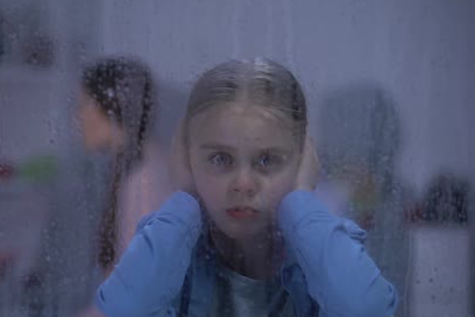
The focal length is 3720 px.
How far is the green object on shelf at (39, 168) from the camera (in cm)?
446.2
